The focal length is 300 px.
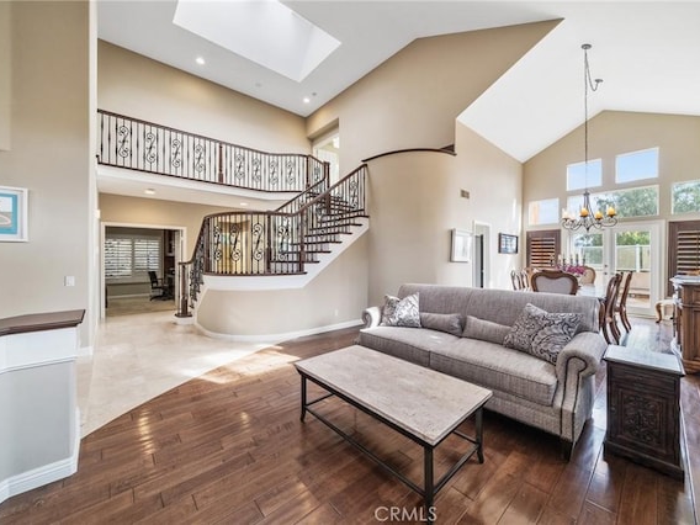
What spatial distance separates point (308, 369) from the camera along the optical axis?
2.32 meters

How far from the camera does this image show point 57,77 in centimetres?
332

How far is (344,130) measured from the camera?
310 inches

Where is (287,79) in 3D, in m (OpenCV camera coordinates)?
(-1.58, -4.58, 7.39)

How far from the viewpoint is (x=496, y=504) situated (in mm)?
1652

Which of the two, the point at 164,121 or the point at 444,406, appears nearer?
the point at 444,406

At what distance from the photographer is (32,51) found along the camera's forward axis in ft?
10.4

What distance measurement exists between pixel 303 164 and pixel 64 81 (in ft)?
18.2

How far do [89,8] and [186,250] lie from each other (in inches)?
204

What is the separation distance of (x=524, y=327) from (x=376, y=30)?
6.11m

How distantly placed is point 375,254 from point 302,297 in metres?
1.79

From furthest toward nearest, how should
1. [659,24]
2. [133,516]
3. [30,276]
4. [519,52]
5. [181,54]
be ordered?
[181,54], [519,52], [659,24], [30,276], [133,516]

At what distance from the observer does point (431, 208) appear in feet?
18.0

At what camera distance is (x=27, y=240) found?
3228 mm

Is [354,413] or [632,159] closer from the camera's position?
[354,413]

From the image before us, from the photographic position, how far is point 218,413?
2.55 m

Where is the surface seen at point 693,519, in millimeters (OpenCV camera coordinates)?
(1729, 1299, 1570)

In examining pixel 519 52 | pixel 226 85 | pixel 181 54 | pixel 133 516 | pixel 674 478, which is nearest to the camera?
pixel 133 516

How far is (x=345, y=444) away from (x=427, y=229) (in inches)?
161

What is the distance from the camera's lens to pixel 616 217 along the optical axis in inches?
270

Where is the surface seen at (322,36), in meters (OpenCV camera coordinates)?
(-0.65, -5.13, 6.73)

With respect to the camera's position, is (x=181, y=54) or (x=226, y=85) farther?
(x=226, y=85)

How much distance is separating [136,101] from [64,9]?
3.55 m
